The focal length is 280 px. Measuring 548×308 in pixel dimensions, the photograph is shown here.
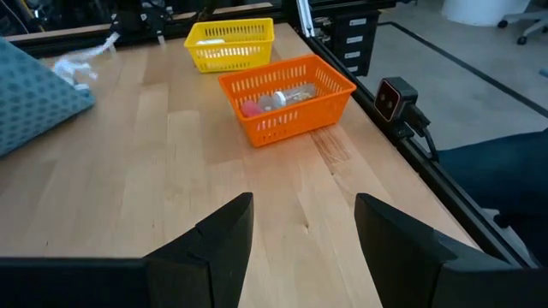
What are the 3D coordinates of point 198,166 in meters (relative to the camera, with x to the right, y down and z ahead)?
(-0.105, 0.012, 0.372)

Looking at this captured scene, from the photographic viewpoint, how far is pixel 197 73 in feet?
1.88

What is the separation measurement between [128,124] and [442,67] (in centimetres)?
216.3

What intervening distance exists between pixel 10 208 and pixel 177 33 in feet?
1.72

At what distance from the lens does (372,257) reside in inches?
3.54

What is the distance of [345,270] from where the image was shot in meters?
0.27

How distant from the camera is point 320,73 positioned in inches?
16.17

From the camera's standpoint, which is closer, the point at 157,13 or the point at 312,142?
the point at 312,142

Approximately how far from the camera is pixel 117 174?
35.7 centimetres

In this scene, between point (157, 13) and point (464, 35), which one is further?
point (464, 35)

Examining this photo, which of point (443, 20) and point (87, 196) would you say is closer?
point (87, 196)

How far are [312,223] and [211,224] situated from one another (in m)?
0.25

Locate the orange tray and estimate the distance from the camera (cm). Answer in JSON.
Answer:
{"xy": [343, 84], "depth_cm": 36.8}

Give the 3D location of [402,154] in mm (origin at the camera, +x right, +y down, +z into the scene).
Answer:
(163, -4, 356)

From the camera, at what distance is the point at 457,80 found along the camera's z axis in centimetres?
181.1

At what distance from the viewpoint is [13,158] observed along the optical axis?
372 millimetres

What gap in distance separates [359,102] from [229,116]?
208mm

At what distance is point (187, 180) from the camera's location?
0.35 meters
